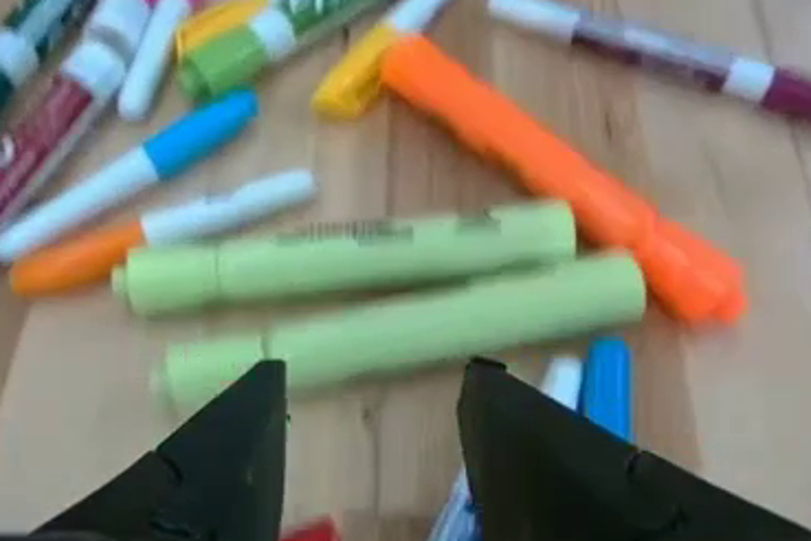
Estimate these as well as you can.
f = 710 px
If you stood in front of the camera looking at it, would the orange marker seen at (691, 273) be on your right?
no
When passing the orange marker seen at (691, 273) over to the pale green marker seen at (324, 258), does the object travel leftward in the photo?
yes
